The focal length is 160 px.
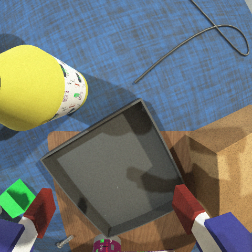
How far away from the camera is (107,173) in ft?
0.699

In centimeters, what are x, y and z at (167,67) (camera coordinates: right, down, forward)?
(5.6, -7.7, 19.4)

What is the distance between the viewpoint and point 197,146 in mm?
180

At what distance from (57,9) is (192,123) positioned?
256mm

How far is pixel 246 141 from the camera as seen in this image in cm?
13.6

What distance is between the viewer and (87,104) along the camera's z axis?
0.197 m

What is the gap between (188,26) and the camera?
18.3 centimetres

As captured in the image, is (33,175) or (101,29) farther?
(33,175)

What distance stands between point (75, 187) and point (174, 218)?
0.610ft

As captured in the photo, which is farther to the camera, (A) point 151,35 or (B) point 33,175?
(B) point 33,175

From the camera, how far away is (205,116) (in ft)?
0.689

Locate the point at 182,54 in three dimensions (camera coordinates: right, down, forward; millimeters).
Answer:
(80, -98, 191)

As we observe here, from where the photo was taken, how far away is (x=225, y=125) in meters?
0.182

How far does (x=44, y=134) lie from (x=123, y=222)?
0.636 ft

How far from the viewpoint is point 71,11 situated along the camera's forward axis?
0.555ft

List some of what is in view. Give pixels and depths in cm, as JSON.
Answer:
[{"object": "bolt", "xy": [65, 240], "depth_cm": 23.2}, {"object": "cube", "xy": [16, 199], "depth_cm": 17.8}, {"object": "bottle", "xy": [18, 87], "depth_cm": 6.3}, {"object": "tray", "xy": [117, 171], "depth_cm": 21.3}, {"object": "box", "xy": [239, 164], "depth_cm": 14.1}]

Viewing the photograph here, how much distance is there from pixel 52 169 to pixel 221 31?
0.332 meters
